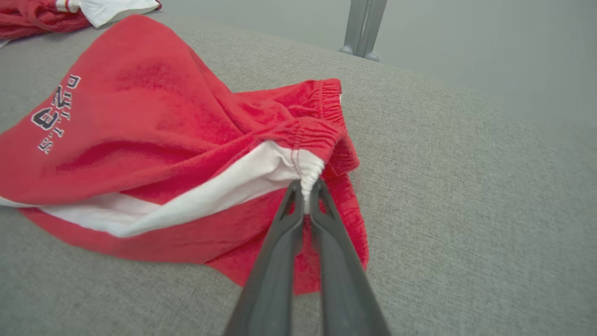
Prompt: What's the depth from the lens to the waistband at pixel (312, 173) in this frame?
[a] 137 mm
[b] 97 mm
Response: b

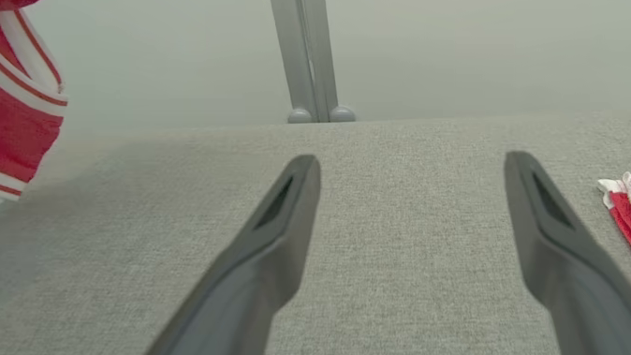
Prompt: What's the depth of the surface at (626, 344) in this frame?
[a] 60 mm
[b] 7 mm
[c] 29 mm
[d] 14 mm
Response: a

